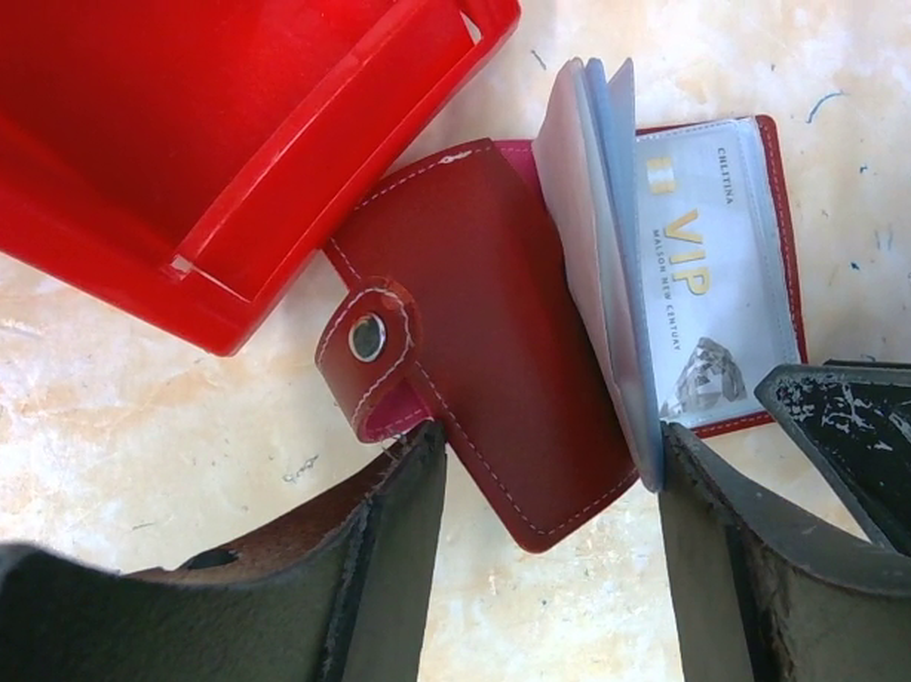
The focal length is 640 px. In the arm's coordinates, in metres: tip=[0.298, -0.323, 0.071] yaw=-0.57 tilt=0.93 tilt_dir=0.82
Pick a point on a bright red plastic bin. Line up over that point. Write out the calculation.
Bright red plastic bin: at (134, 147)
Where the gripper would land: (544, 436)
Gap right in the picture: about -0.108 m
Gap up in the picture: about 0.077 m
Picture right, in the arm's axes = (cos(yaw), sin(yaw)) = (cos(-0.57), sin(-0.57)) = (0.842, -0.540)
Picture up, in the arm's axes = (-sin(yaw), cos(yaw)) = (0.540, 0.842)
Move = gap right * picture right + gap up * picture up = -0.108 * (0.842, -0.540) + 0.077 * (0.540, 0.842) = (-0.049, 0.123) m
Goal = tip + move = (0.298, -0.323) + (-0.049, 0.123) = (0.249, -0.200) m
Length of the move = sqrt((-0.049)^2 + 0.123^2) = 0.132 m
Lined up to begin with (within 0.02 m)? 0.132 >= 0.02, so no
